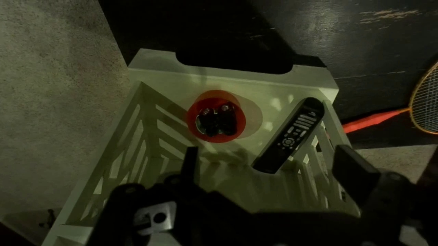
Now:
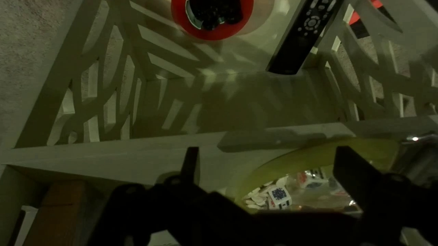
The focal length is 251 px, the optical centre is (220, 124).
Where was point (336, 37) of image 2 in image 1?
[306, 154]
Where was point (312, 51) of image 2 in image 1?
[289, 158]
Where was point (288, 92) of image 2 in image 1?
[266, 188]
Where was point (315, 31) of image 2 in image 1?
[291, 147]
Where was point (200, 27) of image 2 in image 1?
[204, 132]
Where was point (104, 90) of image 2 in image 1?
[122, 170]
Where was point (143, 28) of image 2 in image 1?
[160, 122]
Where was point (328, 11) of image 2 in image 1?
[300, 136]
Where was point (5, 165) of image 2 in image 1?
[57, 236]
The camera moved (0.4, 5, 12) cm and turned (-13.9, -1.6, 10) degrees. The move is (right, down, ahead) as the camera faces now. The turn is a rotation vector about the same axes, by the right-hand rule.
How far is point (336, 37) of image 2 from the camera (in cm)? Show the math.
Match in image 1: (306, 154)
Lens distortion: small
Corrected for the turn = (306, 154) rotated by (13.9, 1.6, -10) degrees = (313, 77)
Disparity in y = 77 − 37 = 40 px
Pixels from centre = 77 − 124 = -47 px
Depth = (focal length × move down − pixels from centre × move ahead) ÷ disparity = (251 × 5 − (-47) × 12) ÷ 40 = (1255 − (-564)) ÷ 40 = 1819 ÷ 40 = 45.5 cm
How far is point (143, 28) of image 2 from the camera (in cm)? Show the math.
Match in image 1: (160, 122)
Lens distortion: small
Corrected for the turn = (160, 122) rotated by (13.9, 1.6, -10) degrees = (161, 71)
Disparity in y = 71 − 28 = 43 px
Pixels from centre = 71 − 124 = -53 px
Depth = (focal length × move down − pixels from centre × move ahead) ÷ disparity = (251 × 5 − (-53) × 12) ÷ 43 = (1255 − (-636)) ÷ 43 = 1891 ÷ 43 = 44.0 cm
